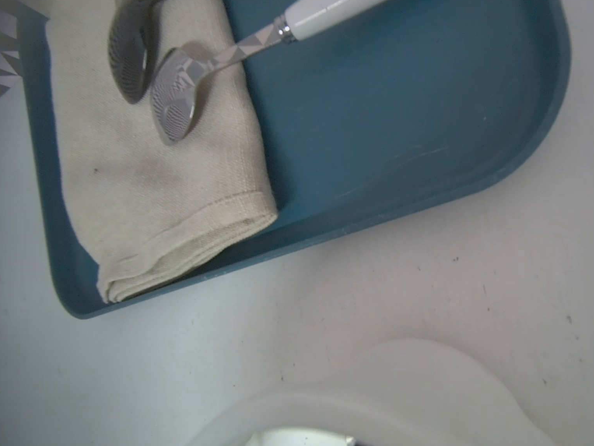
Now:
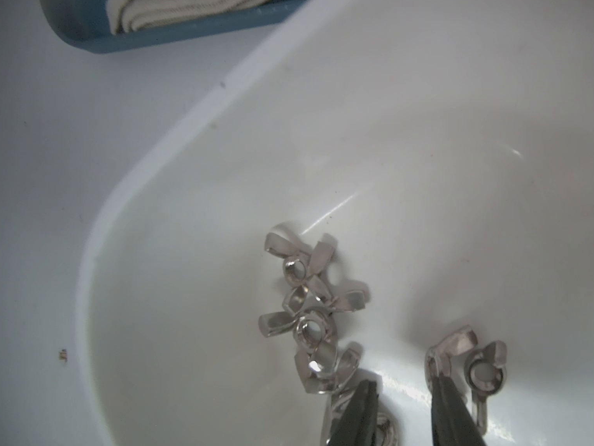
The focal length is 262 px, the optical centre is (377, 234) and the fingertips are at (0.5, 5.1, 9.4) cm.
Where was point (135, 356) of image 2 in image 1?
out of view
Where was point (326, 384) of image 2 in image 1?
out of view
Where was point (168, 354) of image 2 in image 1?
out of view
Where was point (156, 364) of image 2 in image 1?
out of view
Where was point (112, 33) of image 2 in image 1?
[106, 302]
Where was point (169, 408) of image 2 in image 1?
out of view
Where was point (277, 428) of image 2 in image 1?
out of view
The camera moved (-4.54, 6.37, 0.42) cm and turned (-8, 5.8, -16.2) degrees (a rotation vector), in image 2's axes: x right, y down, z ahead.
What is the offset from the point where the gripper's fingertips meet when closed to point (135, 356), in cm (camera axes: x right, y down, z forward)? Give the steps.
In image 1: out of view, so can't triangulate
Depth by eye ~ 7.9 cm
Right of the camera ~ -7.4 cm
Down from the camera ~ 3.4 cm
From the fingertips = (right, down, depth) - fingertips = (-7.4, 3.4, 7.9) - (0.5, 5.1, 9.4) = (-7.9, -1.7, -1.5) cm
Is that point where the fingertips would close? no
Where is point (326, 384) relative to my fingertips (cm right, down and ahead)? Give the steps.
In image 1: out of view, so can't triangulate
Depth by eye ~ 11.8 cm
Right of the camera ~ -2.3 cm
Down from the camera ~ 6.3 cm
From the fingertips = (right, down, depth) - fingertips = (-2.3, 6.3, 11.8) - (0.5, 5.1, 9.4) = (-2.8, 1.2, 2.4) cm
Is that point where the fingertips would close? no
